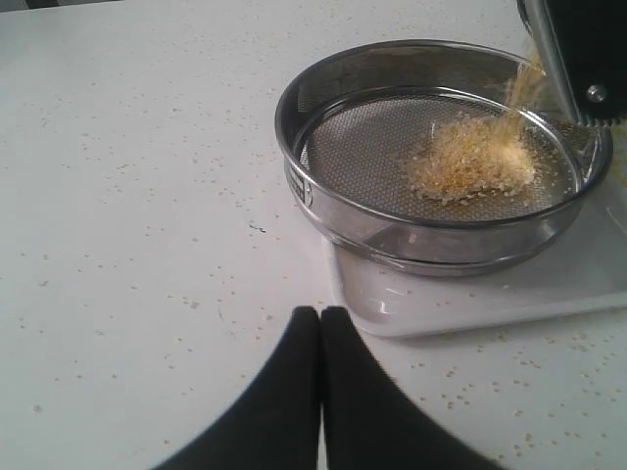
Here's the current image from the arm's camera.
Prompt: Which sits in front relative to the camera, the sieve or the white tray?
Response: The white tray, by the look of it.

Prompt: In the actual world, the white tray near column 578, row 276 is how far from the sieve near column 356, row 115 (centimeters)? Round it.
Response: About 20 centimetres, straight-line.

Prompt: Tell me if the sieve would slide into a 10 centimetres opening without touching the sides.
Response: No

